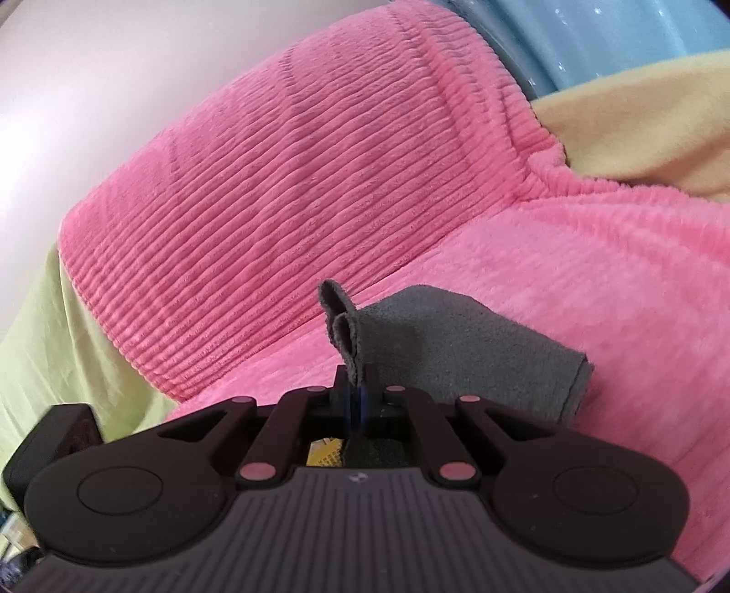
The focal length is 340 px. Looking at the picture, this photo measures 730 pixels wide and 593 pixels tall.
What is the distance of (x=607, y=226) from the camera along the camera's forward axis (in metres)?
0.285

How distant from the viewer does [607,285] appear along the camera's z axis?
9.20 inches

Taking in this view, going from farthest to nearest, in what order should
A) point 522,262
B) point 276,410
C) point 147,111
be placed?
point 147,111, point 522,262, point 276,410

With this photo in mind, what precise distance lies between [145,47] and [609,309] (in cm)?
98.4

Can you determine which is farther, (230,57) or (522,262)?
(230,57)

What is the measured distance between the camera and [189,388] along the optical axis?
1.689 feet

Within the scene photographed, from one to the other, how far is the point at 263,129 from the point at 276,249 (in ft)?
0.593

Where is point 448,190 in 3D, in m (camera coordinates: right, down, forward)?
(0.127, -0.171, 0.496)

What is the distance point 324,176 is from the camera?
467 mm

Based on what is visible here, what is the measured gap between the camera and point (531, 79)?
1.548ft

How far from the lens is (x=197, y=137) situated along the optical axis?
0.437m

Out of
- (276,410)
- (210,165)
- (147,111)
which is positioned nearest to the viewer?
(276,410)

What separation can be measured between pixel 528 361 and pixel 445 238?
389 mm

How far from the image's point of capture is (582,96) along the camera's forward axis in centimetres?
34.8

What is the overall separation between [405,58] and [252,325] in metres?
0.487

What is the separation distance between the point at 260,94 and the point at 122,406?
63.6 centimetres

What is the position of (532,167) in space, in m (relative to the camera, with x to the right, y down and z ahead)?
(0.262, -0.211, 0.463)

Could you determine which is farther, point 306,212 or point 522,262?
point 306,212

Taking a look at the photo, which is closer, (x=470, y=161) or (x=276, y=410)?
(x=276, y=410)

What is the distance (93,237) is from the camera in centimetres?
42.4

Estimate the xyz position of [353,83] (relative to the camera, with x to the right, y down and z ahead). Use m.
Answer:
(-0.018, -0.333, 0.446)

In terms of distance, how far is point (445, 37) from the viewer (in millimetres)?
442

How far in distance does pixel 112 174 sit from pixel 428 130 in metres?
0.527
